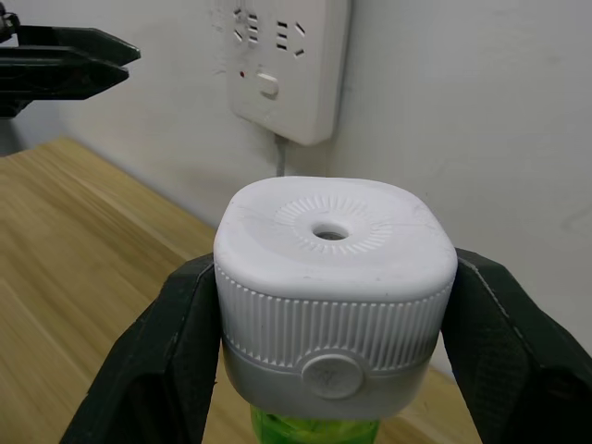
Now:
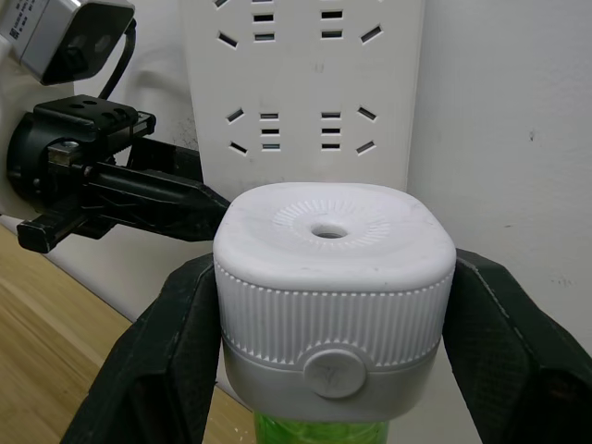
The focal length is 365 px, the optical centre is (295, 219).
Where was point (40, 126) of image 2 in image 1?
out of view
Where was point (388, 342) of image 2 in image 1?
moved
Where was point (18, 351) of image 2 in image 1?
[97, 228]
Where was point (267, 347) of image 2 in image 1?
moved
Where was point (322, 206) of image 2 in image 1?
moved
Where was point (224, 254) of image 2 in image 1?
on the gripper
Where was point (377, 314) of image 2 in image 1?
moved
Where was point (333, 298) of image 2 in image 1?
moved
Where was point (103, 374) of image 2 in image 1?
on the gripper
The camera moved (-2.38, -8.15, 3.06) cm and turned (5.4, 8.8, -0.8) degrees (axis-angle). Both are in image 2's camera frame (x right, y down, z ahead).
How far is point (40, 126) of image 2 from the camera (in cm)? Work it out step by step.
Match in image 1: out of view, so can't triangulate
Depth ≈ 14.8 cm
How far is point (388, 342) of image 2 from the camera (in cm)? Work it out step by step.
Match in image 1: it moved, so can't triangulate
Depth ≈ 7.3 cm
